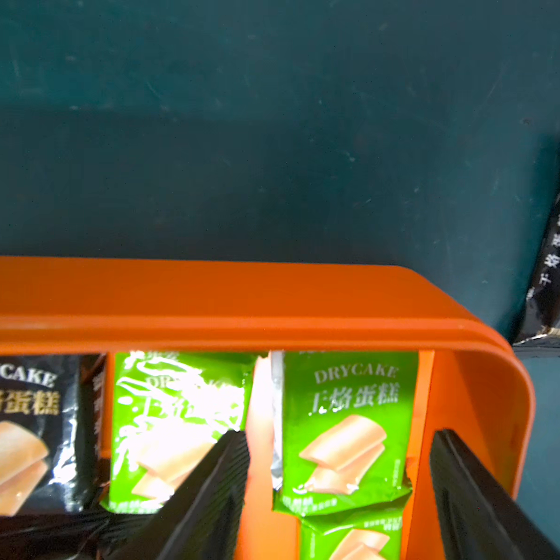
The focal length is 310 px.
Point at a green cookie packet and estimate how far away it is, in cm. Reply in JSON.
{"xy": [358, 533], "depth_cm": 13.5}
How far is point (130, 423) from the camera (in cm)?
11.0
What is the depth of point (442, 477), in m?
0.086
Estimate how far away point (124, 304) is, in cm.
7.4
